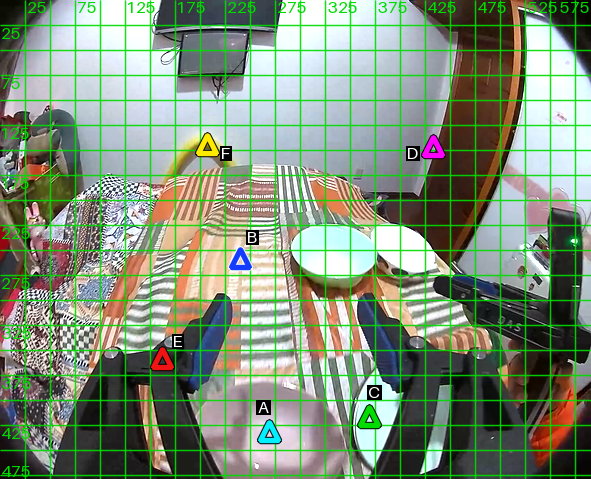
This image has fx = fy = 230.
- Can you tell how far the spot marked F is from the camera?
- approx. 127.1 centimetres
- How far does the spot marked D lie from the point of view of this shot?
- approx. 185.8 centimetres
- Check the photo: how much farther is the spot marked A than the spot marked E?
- approx. 13.1 centimetres
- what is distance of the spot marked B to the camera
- approx. 41.0 centimetres
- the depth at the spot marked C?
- approx. 20.0 centimetres
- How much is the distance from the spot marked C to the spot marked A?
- approx. 12.1 centimetres
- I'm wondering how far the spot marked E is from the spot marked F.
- approx. 145.9 centimetres
